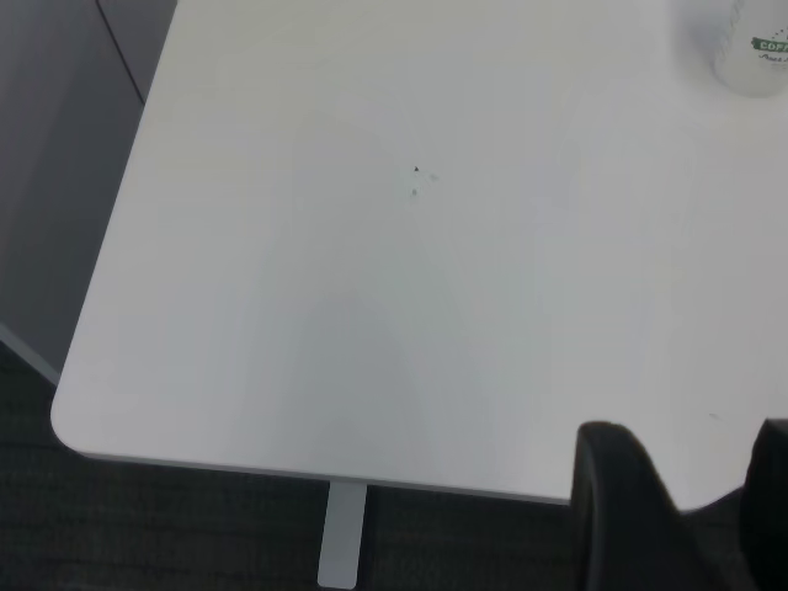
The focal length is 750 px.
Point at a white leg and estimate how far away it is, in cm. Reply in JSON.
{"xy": [337, 571], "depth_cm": 125.3}
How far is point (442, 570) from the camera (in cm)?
127.9
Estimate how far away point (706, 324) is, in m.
0.51
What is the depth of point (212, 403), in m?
0.49
